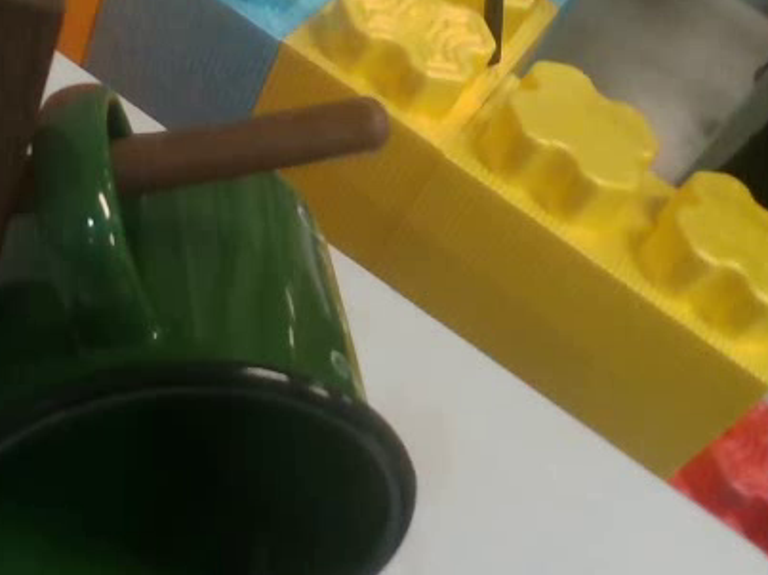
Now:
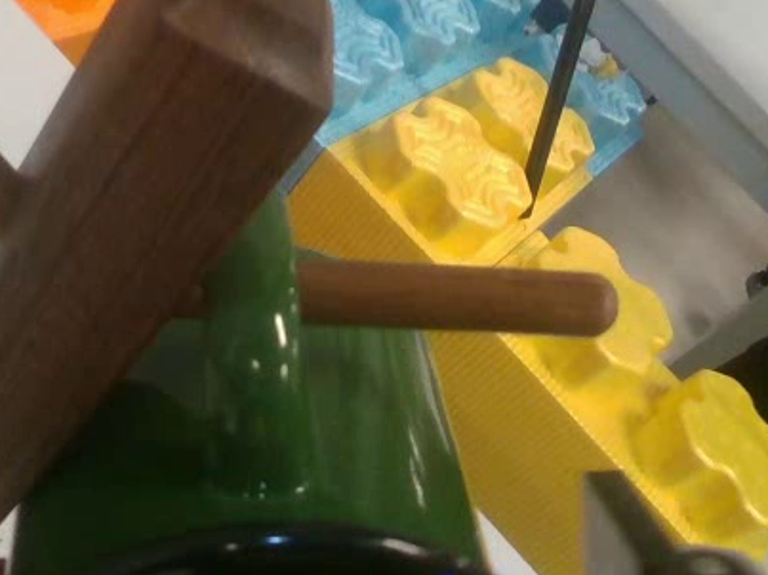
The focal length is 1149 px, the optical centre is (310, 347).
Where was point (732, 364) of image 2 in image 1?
[732, 160]
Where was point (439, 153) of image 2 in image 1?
[392, 20]
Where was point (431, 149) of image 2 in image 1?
[384, 18]
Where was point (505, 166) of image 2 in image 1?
[463, 17]
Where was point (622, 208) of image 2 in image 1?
[615, 31]
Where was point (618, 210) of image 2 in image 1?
[613, 35]
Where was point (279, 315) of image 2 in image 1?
[101, 193]
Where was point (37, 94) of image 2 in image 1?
out of view
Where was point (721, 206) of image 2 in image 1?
[718, 6]
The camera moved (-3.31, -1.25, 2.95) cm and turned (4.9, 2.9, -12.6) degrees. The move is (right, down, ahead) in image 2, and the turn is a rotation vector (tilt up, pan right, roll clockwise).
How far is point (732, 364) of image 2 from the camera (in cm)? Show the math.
In image 1: (732, 160)
Lens distortion: small
With the camera's turn undone = (732, 160) rotated by (-4.9, -2.9, 12.6) degrees = (684, 349)
Shift in x = 684 - 732 = -48 px
Pixels from centre = 684 - 310 = 374 px
Depth = (focal length * move right - pixels from centre * move ahead) / shift = (1149 * (-3.31) - 374 * 2.95) / (-48) = (-3803.19 - 1103.3) / (-48) = -4906.49 / (-48) = 102.2 cm
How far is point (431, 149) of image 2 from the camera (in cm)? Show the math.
In image 1: (384, 18)
Lens distortion: small
With the camera's turn undone = (384, 18) rotated by (-4.9, -2.9, 12.6) degrees = (383, 139)
Shift in x = 383 - 431 = -48 px
Pixels from centre = 383 - 310 = 73 px
Depth = (focal length * move right - pixels from centre * move ahead) / shift = (1149 * (-3.31) - 73 * 2.95) / (-48) = (-3803.19 - 215.35) / (-48) = -4018.54 / (-48) = 83.7 cm
